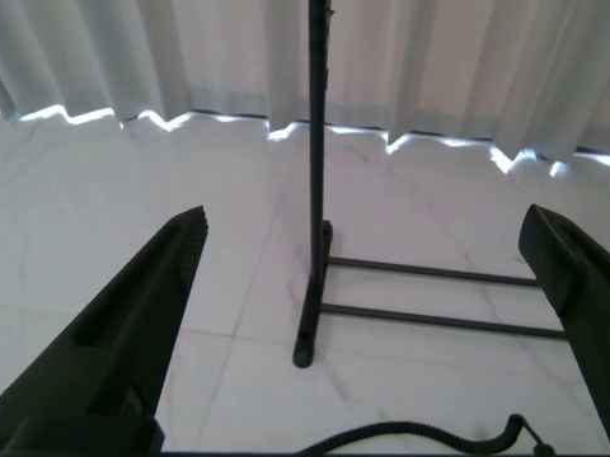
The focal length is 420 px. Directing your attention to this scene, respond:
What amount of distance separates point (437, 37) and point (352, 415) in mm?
1093

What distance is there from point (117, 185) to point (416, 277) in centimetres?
88.8

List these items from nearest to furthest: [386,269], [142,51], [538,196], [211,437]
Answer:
[211,437] < [386,269] < [538,196] < [142,51]

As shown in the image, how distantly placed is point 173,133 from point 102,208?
1.369 ft

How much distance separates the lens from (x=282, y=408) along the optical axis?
29.37 inches

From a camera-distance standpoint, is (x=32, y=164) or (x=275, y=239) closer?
(x=275, y=239)

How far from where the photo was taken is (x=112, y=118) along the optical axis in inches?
60.22

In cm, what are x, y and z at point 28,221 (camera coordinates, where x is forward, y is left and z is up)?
(111.8, 72.1, 1.8)

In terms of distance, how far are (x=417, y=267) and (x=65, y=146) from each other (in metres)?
1.187

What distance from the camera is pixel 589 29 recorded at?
1.095 meters

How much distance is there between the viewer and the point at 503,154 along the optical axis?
1.358 meters

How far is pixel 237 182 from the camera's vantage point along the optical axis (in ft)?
4.128

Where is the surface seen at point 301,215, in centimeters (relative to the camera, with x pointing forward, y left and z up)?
(112.8, 0.4, 3.6)

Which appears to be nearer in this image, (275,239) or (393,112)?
(275,239)

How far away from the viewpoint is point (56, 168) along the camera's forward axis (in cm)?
129.8

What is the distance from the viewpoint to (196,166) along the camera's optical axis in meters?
1.312

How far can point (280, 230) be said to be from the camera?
1.101 metres

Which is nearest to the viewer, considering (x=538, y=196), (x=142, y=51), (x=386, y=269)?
(x=386, y=269)

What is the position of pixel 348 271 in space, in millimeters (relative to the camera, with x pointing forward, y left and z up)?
(990, -109, -103)

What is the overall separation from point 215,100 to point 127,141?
334mm

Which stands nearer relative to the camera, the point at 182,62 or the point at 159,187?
the point at 159,187

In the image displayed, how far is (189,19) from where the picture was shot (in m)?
1.332

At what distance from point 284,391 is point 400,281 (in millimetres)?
378
